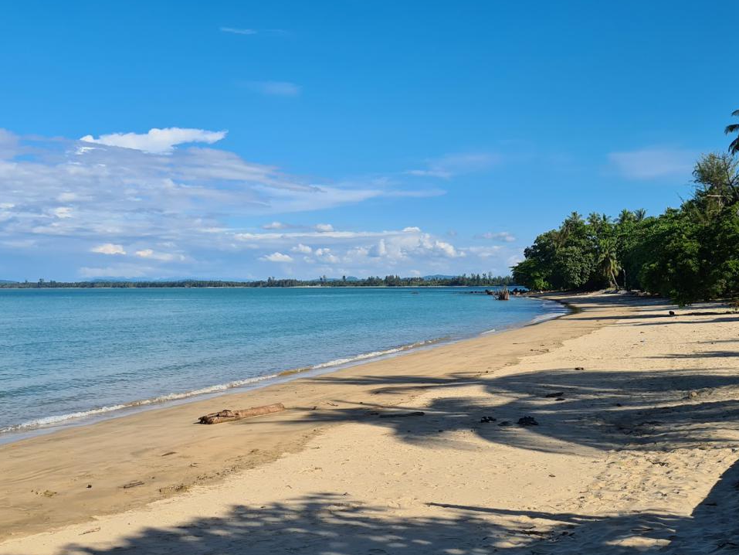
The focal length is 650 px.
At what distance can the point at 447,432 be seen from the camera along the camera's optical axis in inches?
470

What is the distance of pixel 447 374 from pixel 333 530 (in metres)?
14.8

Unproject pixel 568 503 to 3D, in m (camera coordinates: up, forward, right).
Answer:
(-2.65, 7.58, 2.33)

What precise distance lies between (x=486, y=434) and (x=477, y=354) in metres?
16.2

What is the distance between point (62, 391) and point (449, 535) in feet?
61.1

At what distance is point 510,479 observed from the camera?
8739 mm

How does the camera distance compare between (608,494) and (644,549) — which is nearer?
(644,549)

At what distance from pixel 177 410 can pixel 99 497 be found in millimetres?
8319

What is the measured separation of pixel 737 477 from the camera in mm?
7893

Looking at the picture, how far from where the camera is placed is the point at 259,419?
580 inches

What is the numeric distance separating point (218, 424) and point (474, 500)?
26.3 feet

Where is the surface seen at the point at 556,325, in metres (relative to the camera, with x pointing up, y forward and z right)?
(-3.20, 43.46, 12.48)

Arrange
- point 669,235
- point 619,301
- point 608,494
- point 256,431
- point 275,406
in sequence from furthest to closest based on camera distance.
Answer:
point 619,301, point 669,235, point 275,406, point 256,431, point 608,494

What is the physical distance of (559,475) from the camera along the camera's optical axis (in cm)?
879

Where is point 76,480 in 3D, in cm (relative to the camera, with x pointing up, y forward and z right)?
(-320, 1002, -462)

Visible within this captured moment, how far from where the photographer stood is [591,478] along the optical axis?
857 cm

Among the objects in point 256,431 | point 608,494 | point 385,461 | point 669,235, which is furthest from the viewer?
point 669,235

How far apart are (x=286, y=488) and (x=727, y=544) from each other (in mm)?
5286

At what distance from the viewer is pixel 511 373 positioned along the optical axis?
19879 millimetres

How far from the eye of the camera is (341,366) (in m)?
26.4

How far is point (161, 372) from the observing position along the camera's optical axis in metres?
26.3

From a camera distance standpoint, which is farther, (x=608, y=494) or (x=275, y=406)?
(x=275, y=406)
